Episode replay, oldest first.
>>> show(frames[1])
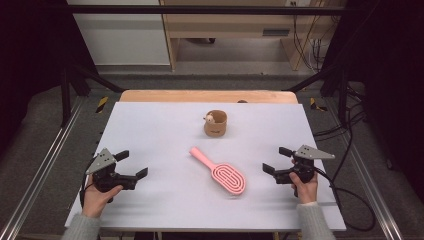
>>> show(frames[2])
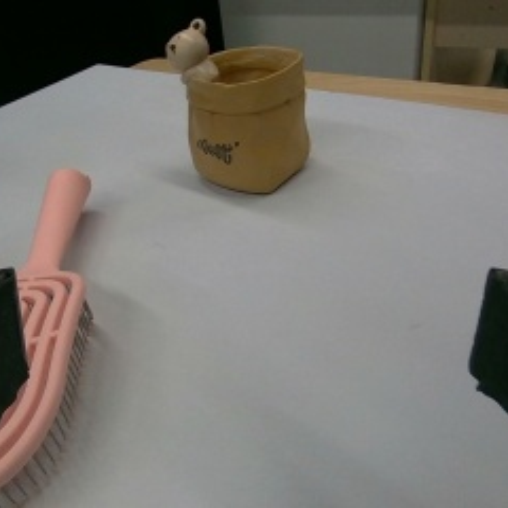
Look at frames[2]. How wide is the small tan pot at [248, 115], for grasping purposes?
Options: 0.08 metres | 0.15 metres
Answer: 0.08 metres
